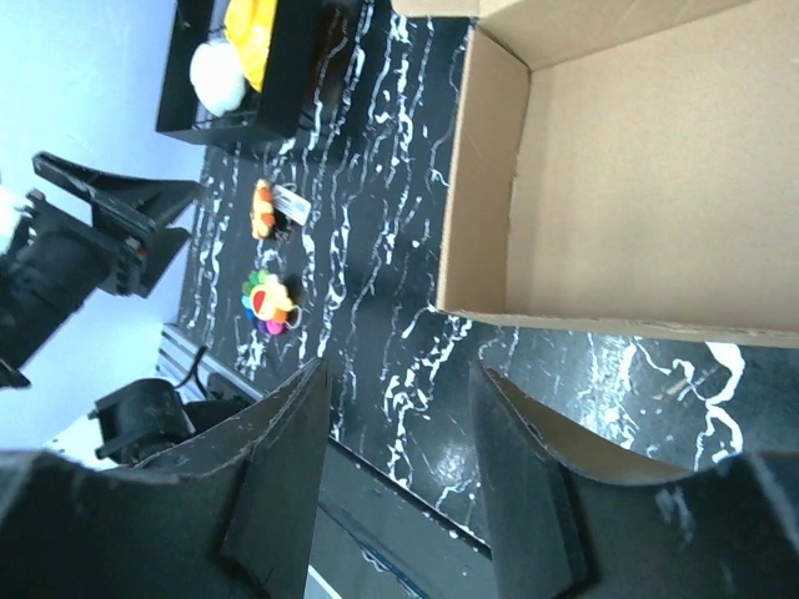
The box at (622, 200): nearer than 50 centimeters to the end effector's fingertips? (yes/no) Yes.
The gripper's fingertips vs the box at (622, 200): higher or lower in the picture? Lower.
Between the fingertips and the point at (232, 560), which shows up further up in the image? The fingertips.
